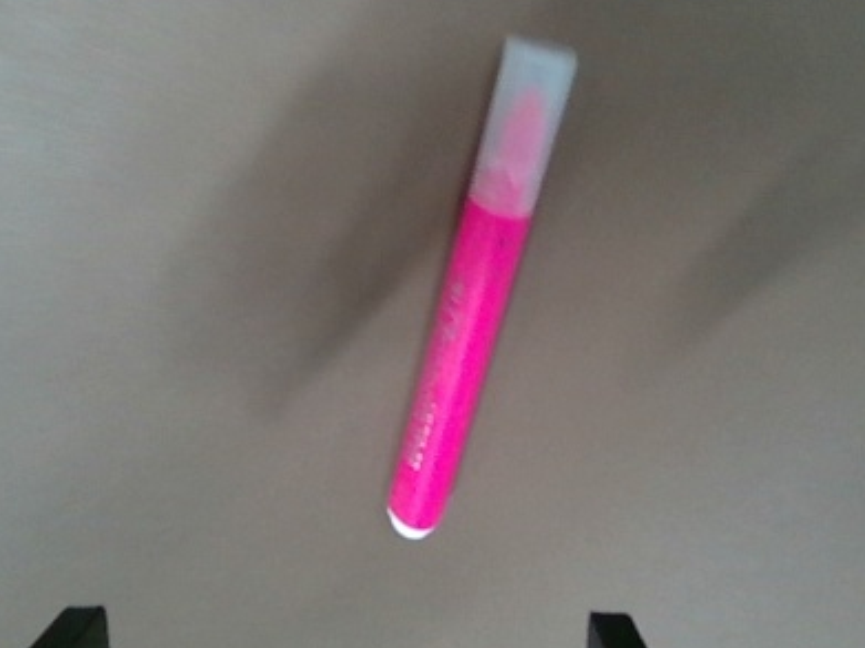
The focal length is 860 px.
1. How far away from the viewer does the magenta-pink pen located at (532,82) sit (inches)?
7.2 in or so.
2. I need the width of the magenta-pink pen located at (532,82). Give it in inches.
Somewhere near 0.6 in.
